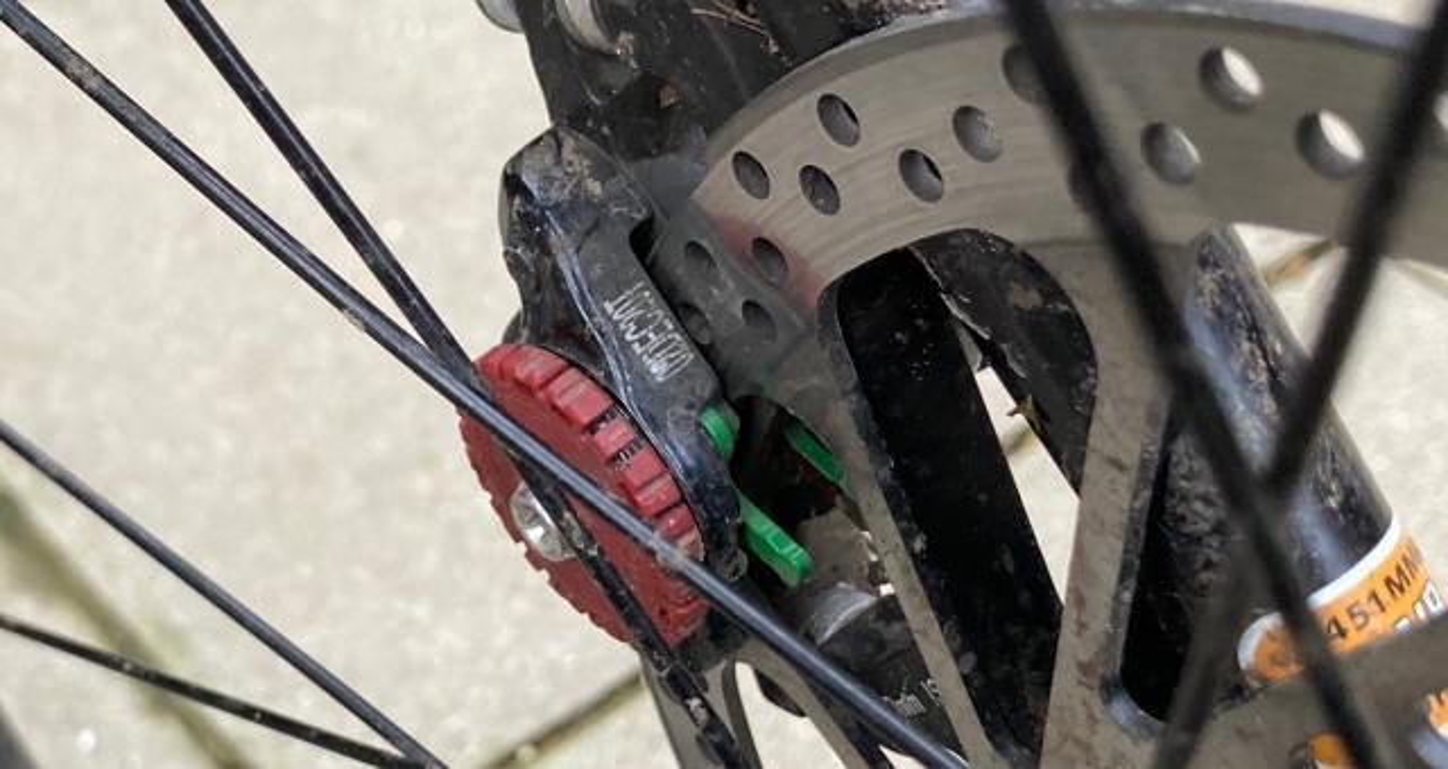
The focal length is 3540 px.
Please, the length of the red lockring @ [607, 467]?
0.036 m.
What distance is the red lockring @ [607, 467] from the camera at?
0.363 m.
